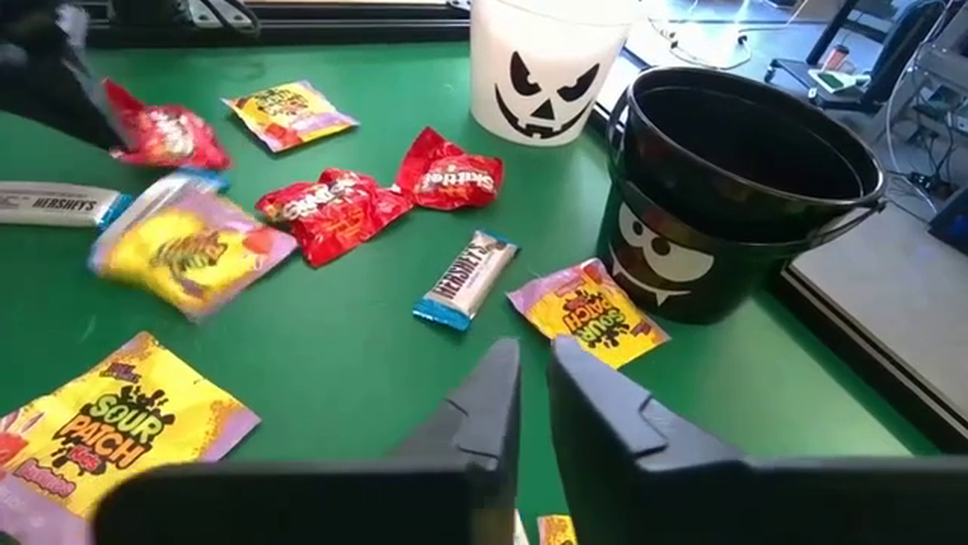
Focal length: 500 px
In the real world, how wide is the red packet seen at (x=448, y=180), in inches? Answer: 3.0 in
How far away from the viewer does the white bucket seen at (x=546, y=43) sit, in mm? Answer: 374 mm
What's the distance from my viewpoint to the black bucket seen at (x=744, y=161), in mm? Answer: 352 mm
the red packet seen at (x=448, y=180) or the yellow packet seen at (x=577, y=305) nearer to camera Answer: The yellow packet
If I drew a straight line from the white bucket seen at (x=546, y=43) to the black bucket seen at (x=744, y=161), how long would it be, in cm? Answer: 17.0 cm
